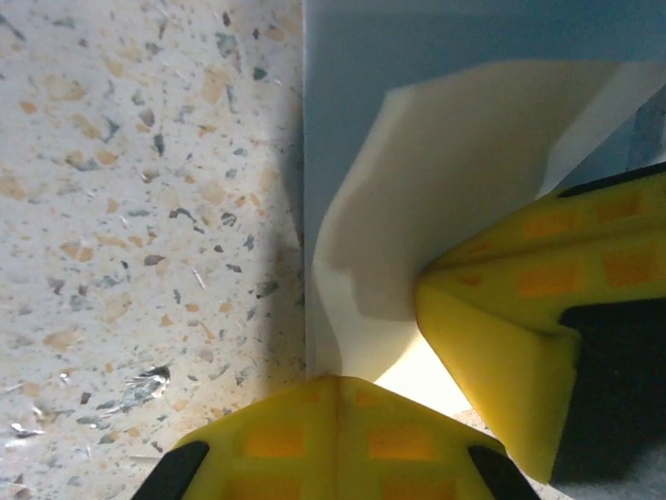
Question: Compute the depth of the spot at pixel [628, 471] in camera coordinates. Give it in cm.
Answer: approx. 6.2 cm

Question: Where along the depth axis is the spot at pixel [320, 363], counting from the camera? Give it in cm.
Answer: approx. 8.9 cm

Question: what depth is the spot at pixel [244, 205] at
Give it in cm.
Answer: approx. 7.1 cm

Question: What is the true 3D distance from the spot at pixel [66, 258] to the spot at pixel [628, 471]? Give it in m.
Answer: approx. 0.091 m

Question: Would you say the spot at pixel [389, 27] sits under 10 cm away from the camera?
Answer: yes

